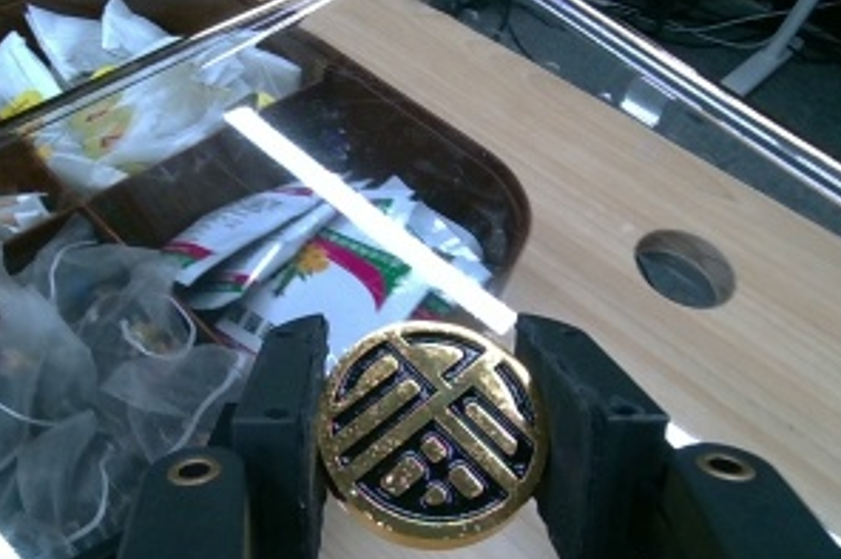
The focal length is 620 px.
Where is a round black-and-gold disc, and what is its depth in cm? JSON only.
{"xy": [430, 435], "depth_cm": 8.5}
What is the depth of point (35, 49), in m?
0.283
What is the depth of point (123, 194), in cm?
23.5
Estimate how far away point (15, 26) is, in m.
0.282
